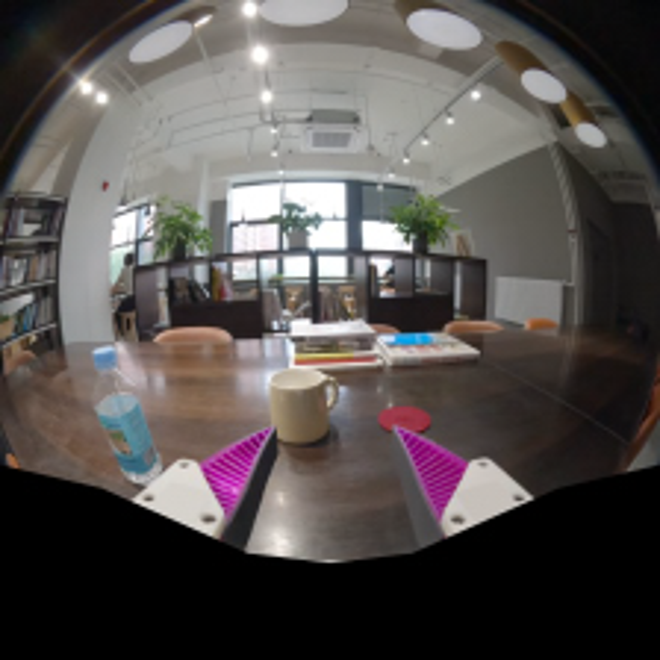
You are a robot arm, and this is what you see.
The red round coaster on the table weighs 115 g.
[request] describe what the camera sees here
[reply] A gripper with magenta ribbed fingers faces a dark wooden table holding a bottle, a cream mug, a red disc and some books, with shelves, plants and windows behind.
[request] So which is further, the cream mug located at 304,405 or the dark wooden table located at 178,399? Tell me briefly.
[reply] That's the dark wooden table.
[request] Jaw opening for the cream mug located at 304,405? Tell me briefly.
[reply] Just about 3.5in.
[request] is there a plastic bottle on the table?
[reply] Yes, there's a clear plastic bottle with a blue label on the left side of the table.
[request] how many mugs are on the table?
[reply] There is one mug on the table.
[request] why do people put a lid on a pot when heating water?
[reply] The lid traps heat and steam, so the water boils faster.
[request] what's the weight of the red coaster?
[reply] 115 g
